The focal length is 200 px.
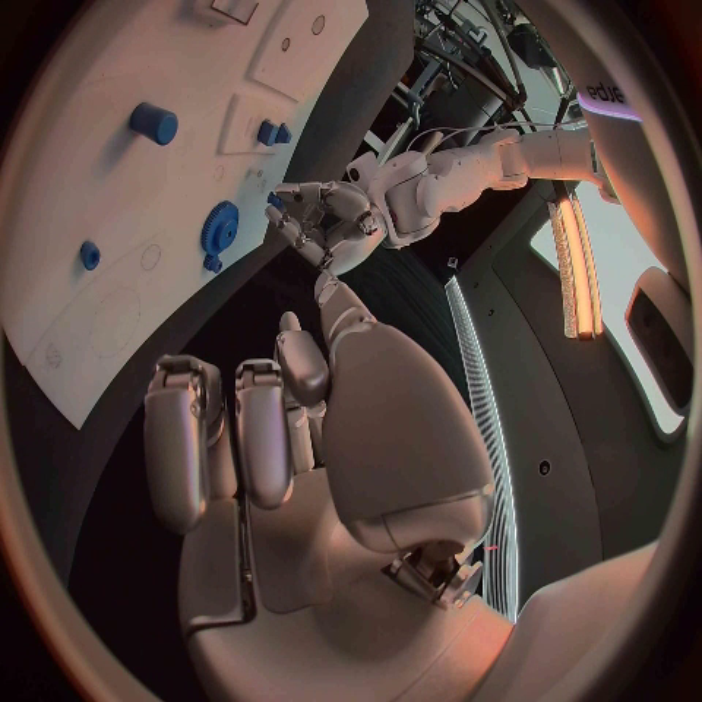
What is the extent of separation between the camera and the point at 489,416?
1.61 meters

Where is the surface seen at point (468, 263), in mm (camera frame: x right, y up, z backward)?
(2125, 1189, -2871)

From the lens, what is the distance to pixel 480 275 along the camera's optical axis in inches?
98.68

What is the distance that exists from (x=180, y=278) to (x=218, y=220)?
75mm

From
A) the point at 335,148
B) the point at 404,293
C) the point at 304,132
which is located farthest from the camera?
the point at 404,293

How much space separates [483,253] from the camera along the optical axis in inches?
101.69

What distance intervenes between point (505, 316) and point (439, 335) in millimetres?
874

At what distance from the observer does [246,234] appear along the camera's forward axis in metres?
0.29

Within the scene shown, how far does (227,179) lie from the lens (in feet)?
0.56

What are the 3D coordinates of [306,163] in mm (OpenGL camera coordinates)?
(-82, 310, -331)

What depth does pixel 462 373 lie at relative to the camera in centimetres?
217.5

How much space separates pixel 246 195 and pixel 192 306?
0.509 feet

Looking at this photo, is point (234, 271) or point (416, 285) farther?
point (416, 285)

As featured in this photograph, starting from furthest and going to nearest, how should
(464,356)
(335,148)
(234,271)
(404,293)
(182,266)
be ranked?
(464,356), (404,293), (335,148), (234,271), (182,266)

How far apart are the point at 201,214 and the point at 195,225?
1.2cm

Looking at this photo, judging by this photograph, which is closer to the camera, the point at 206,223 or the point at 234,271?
the point at 206,223

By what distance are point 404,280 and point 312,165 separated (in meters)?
1.84

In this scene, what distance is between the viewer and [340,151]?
1.463ft

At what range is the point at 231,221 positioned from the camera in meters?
0.20

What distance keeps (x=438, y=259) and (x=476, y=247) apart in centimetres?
86.1

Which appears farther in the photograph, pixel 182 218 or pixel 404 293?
pixel 404 293

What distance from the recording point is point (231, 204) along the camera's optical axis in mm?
197

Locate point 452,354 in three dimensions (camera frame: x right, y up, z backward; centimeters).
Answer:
(128.5, -4.7, -215.1)
